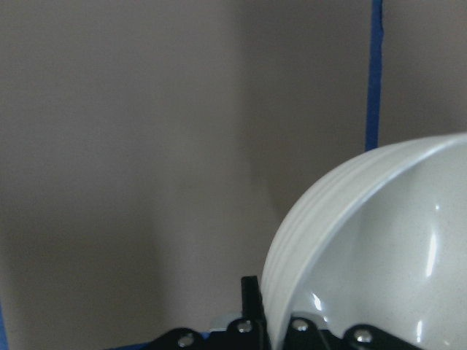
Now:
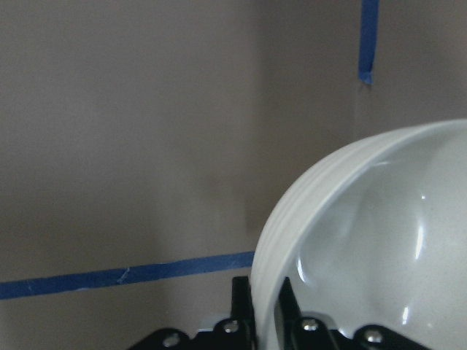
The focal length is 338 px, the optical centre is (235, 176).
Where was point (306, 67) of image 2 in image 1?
hidden
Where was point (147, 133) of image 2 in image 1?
[221, 238]
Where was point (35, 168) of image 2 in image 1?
[140, 269]
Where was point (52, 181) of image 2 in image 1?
[152, 278]
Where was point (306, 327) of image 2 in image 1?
on the gripper
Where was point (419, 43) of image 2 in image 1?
hidden
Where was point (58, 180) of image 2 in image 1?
[156, 276]
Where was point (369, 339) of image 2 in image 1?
on the gripper
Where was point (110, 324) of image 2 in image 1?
out of view
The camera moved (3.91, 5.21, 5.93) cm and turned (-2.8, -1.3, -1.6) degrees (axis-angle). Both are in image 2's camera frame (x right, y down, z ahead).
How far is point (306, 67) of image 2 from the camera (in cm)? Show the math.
Same point in image 1: hidden, so can't triangulate
Depth by eye ≈ 17.9 cm
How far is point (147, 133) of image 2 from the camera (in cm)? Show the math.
Same point in image 1: (221, 238)
Lens distortion: small
With the camera's turn undone = (221, 238) rotated by (2.8, 1.3, 1.6) degrees = (227, 221)
Parallax in y = 221 − 133 = 88 px
Pixels from centre = 221 − 176 = 45 px
Depth = (focal length × move down − pixels from centre × move ahead) / parallax = (338 × 5.21 − 45 × 5.93) / 88 = (1760.98 − 266.85) / 88 = 1494.13 / 88 = 17.0 cm
